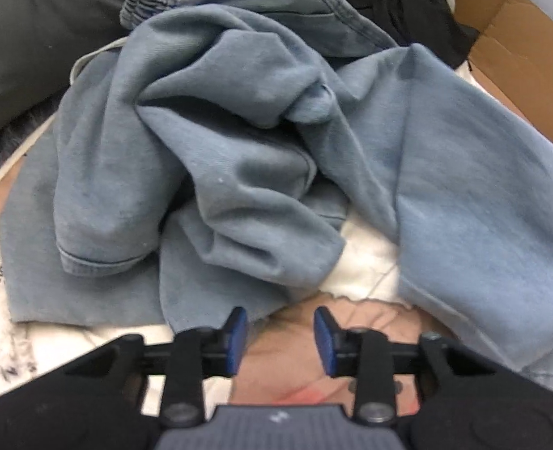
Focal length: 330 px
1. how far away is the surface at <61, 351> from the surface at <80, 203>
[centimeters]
approximately 10.7 cm
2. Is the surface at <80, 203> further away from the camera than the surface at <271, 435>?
yes
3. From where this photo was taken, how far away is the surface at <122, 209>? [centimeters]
approximately 17.0 cm
